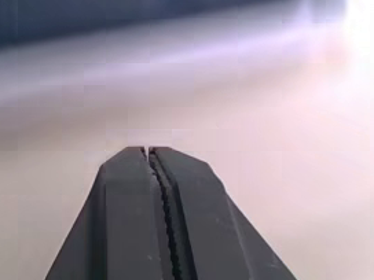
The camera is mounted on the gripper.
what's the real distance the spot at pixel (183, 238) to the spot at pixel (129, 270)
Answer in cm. 0.9cm.
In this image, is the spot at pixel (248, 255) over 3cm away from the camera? Yes.
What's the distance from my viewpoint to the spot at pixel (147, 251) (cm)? 6.6cm.
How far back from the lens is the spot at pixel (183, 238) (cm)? 7.0cm.
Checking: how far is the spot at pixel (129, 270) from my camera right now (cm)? 6.3cm.
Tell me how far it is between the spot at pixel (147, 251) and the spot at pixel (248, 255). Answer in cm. 1.3cm.
